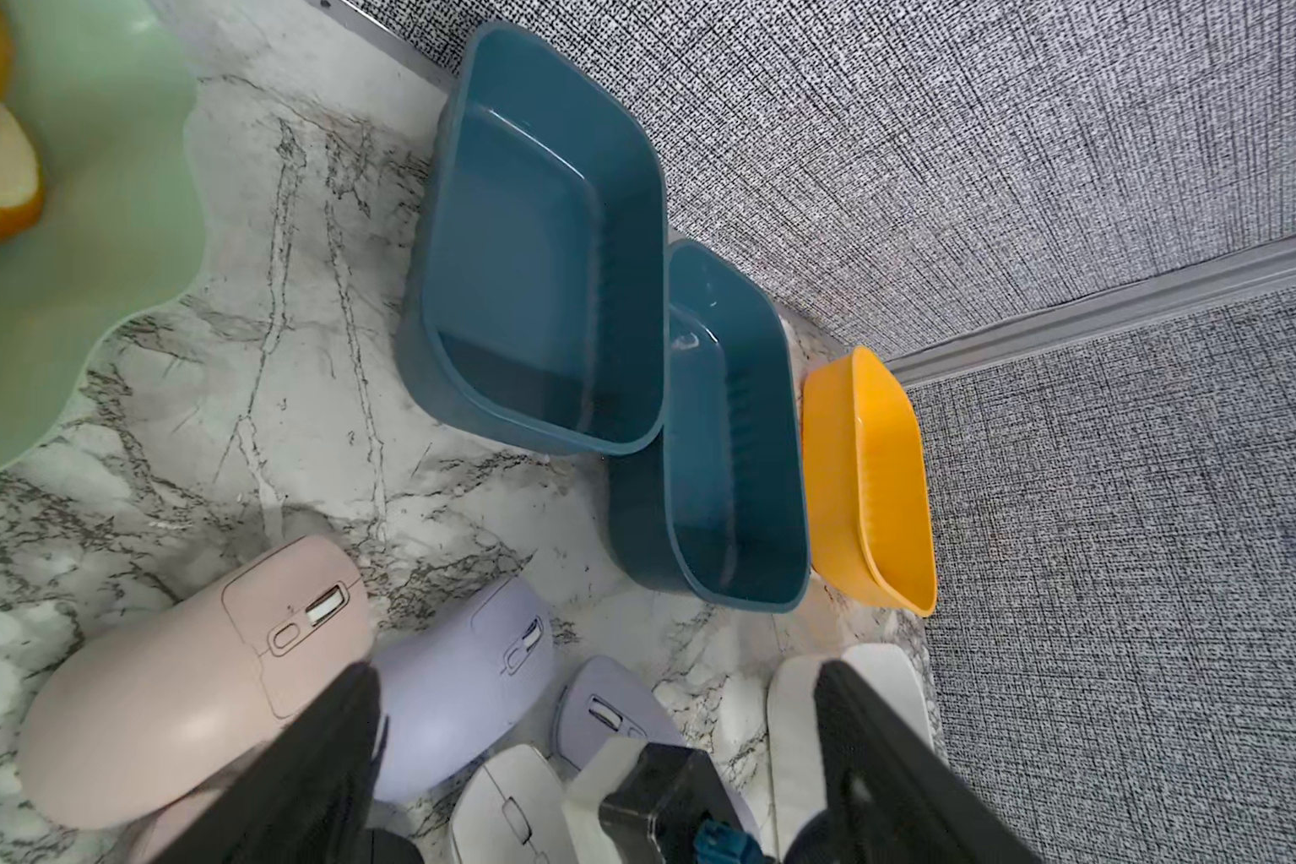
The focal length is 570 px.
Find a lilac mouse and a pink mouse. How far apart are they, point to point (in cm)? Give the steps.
Lilac mouse: at (465, 676), depth ≈ 25.1 cm
Pink mouse: at (190, 686), depth ≈ 18.6 cm
Gap in the image plane ≈ 8.3 cm
Depth gap = 25.1 - 18.6 = 6.5 cm
Total distance = sqrt(gap in the image plane^2 + depth gap^2) = sqrt(8.3^2 + 6.5^2) = 10.5 cm
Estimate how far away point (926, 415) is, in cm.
79.4
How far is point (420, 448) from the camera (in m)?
0.30
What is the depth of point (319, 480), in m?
0.26
